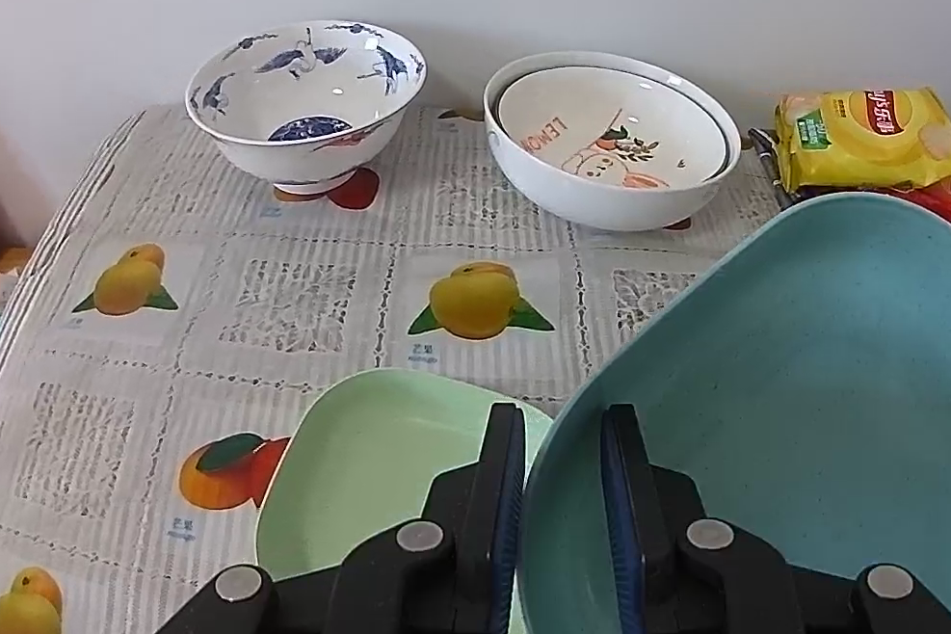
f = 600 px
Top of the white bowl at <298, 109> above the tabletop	7.9cm
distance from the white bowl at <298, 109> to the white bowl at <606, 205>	27.6cm
